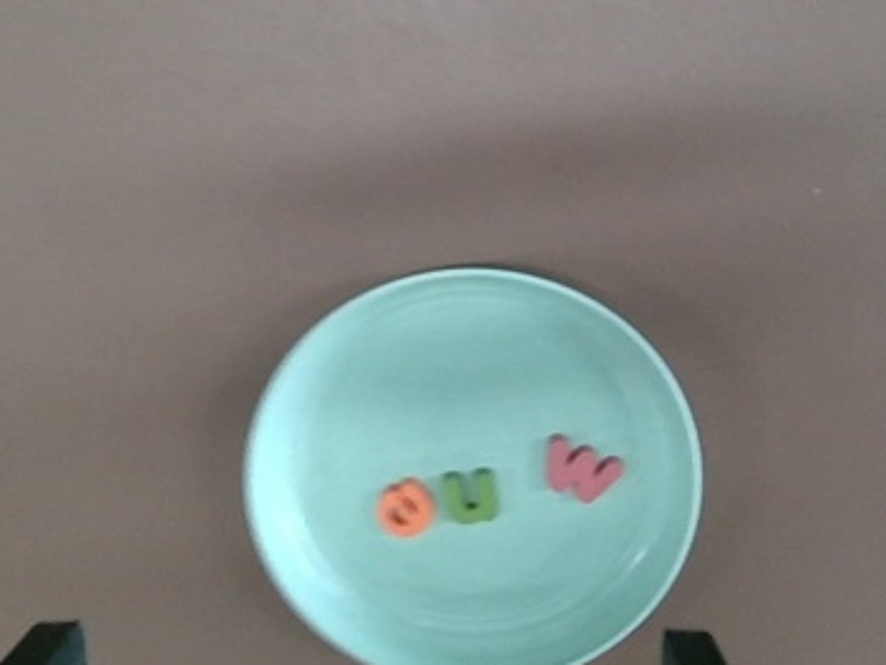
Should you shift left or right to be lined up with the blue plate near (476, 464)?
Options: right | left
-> right
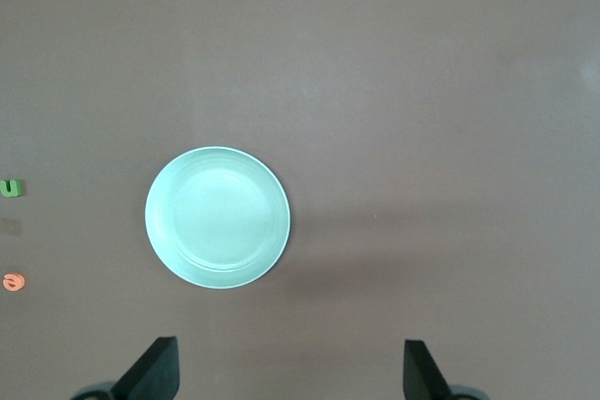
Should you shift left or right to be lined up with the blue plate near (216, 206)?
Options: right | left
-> left
